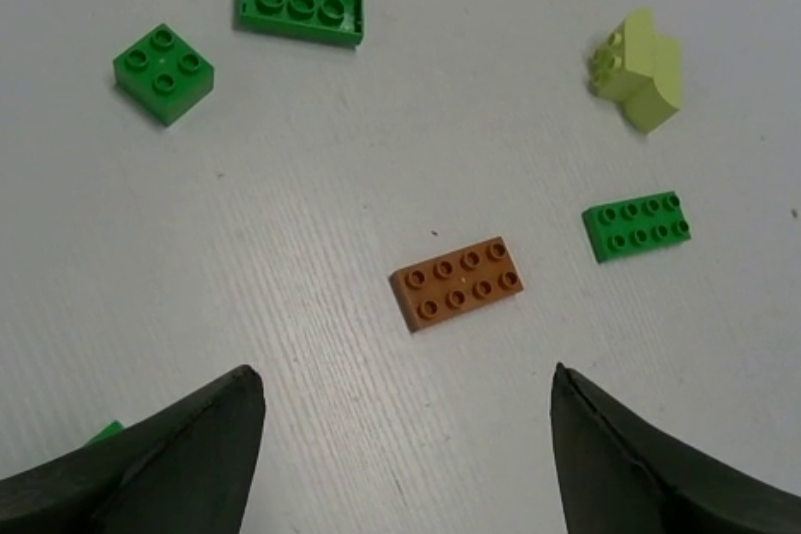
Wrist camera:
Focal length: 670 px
1. Suppose the picture is mirrored left-to-right. Is the dark green brick at (161, 72) then to the right or left of the orange lego at (439, 290)?
right
2. Of the two ends of the x-interval covering the dark green brick at (161, 72) and the orange lego at (439, 290), which, right or left, is set by the orange lego at (439, 290)?
right
